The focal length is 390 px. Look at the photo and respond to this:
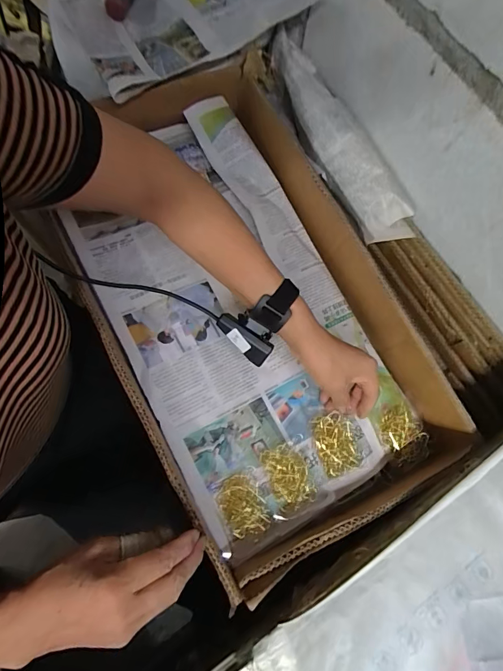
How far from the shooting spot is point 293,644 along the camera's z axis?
335 mm

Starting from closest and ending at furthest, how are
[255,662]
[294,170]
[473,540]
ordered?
[255,662], [473,540], [294,170]

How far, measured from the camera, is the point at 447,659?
0.34 m

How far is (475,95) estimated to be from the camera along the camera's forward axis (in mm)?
421

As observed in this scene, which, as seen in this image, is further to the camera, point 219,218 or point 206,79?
point 206,79

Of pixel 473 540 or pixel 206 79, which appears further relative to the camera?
pixel 206 79

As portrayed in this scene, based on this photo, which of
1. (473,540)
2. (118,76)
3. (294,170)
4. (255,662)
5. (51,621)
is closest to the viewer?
(51,621)

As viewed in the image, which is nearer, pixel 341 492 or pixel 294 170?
pixel 341 492

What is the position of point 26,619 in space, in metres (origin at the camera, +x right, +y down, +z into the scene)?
(-0.161, 0.203, 0.277)

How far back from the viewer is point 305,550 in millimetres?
381

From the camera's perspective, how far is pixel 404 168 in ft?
1.80

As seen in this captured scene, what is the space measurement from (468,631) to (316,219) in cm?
46.7

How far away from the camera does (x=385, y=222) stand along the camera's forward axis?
557 mm

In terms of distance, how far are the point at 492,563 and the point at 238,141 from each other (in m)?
0.57

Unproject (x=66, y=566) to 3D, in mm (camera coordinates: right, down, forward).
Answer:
(-141, 175, 294)

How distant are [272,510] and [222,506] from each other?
0.06 m

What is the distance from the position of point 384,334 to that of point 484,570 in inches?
10.51

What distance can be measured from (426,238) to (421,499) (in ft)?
1.22

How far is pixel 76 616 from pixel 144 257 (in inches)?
14.76

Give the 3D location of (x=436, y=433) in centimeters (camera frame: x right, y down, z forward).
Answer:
(23.1, 12.2, 48.4)

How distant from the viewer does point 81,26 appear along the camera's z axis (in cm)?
50.5

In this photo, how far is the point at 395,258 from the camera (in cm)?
57.3

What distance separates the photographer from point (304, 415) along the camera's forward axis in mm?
477
